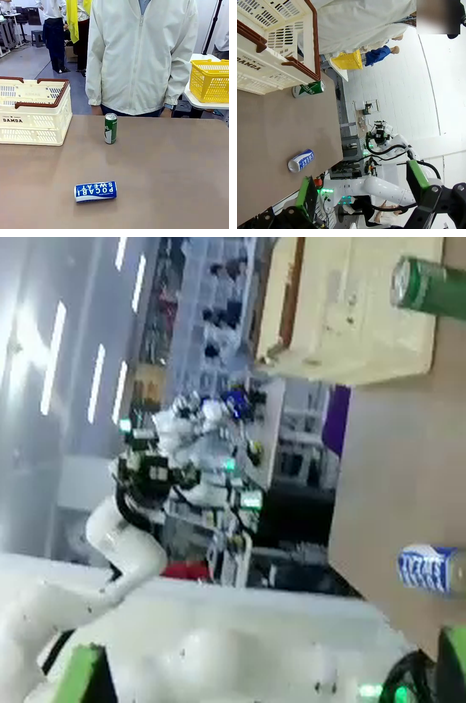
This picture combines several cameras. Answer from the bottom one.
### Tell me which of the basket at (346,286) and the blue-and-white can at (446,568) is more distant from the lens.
Looks like the basket.

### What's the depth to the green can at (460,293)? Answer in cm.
53.3 centimetres.

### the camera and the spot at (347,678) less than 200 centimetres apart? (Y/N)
Y

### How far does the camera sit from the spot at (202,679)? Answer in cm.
I'd say 83.5 centimetres.

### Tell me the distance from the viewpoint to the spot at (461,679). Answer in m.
0.115 metres or so.

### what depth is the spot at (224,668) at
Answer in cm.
83.6 centimetres or so.

